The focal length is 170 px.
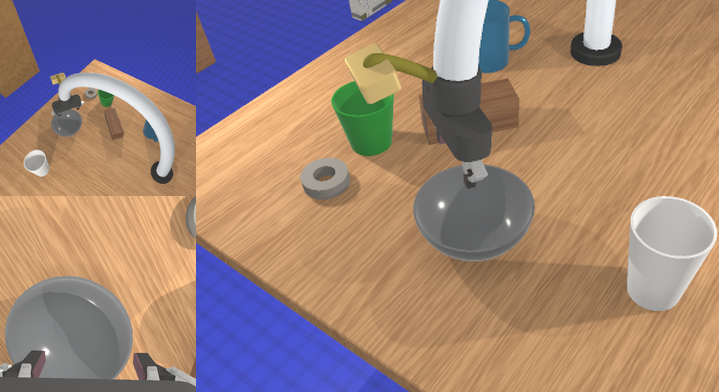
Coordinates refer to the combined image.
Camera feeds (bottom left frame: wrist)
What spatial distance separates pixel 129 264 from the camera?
248mm

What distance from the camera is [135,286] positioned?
25.3 cm

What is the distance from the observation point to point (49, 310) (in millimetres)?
249

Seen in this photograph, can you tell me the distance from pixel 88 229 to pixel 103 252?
3.6 cm

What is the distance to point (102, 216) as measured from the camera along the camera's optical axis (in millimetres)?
236

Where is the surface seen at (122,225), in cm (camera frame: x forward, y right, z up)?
(23.9, 3.3, 9.2)

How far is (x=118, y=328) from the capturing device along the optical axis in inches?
9.16

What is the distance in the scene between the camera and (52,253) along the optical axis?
242mm

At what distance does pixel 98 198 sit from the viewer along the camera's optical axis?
0.233 m

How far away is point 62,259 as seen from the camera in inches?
9.59

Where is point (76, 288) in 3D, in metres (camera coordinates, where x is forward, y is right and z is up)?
(0.230, -0.029, 0.007)
